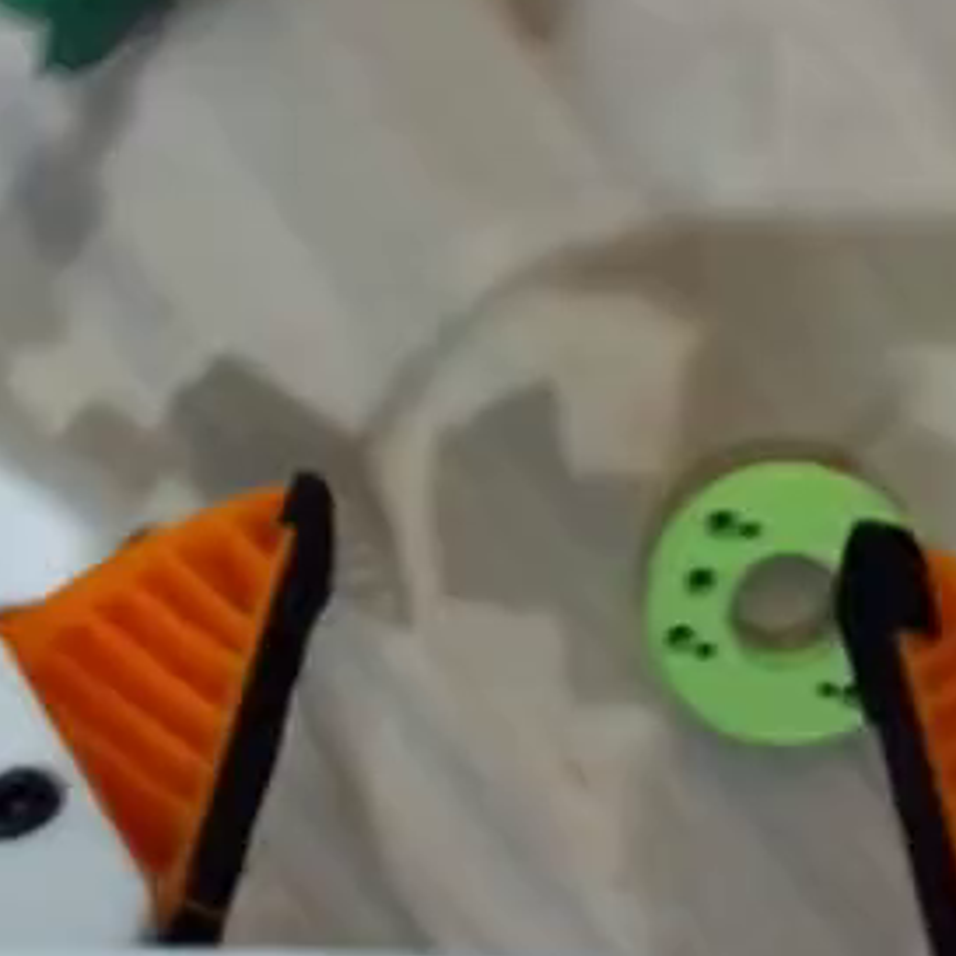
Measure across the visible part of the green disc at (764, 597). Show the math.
Actual span: about 8.8 cm
Edge pixels: (738, 737), (790, 462)
Apparent span = sqrt((790 - 738)^2 + (737 - 462)^2) = 280 px
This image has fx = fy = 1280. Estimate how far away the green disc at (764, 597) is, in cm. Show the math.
Depth = focal length * actual span / apparent span = 1280 * 8.8 / 280 = 40.2 cm
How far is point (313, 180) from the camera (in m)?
0.401
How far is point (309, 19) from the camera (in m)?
0.392
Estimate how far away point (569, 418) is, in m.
0.407
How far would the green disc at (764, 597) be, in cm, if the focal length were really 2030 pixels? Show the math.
Depth = focal length * actual span / apparent span = 2030 * 8.8 / 280 = 63.8 cm
